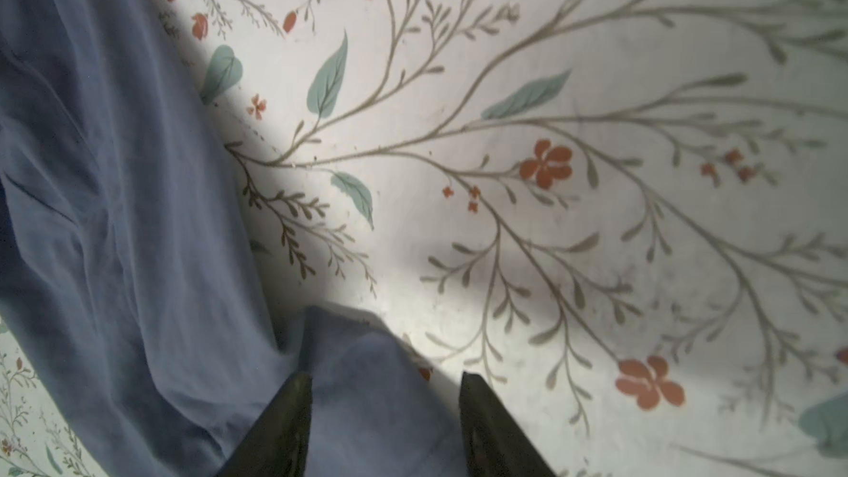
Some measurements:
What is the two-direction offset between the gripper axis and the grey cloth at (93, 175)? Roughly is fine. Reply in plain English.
Shift 6 inches to the left and 1 inch up.
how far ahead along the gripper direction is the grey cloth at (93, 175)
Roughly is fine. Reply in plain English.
The grey cloth at (93, 175): 4 inches.
